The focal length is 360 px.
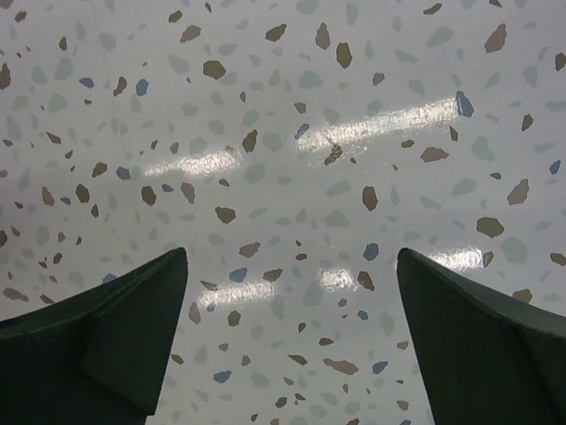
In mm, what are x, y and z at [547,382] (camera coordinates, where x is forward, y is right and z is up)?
(60, 46, -29)

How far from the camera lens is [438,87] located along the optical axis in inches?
11.14

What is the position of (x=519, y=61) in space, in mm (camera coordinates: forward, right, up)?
(269, 180, 115)

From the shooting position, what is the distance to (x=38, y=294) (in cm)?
38.2

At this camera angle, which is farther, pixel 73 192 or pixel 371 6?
pixel 73 192

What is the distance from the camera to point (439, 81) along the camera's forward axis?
0.28m

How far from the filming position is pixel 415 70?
285mm

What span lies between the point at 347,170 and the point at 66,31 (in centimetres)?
29.2

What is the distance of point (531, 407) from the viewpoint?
2.58 inches

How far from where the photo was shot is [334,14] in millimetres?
294

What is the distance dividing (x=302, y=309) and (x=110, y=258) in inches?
7.66

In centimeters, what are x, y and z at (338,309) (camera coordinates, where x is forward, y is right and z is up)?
(31.8, 4.9, -8.6)

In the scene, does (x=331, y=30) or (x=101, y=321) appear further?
(x=331, y=30)

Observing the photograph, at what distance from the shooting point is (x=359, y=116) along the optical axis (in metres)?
0.30

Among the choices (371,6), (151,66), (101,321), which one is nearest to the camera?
(101,321)

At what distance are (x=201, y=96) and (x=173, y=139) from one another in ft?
0.15

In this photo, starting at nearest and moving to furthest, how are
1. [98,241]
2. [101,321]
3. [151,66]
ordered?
[101,321] → [151,66] → [98,241]

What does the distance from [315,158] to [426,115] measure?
0.313 feet

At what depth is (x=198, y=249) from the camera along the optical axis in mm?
339

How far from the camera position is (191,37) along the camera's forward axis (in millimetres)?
320

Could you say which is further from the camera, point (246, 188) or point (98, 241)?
point (98, 241)

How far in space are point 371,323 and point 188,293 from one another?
17.1 centimetres

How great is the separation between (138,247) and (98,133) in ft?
0.38
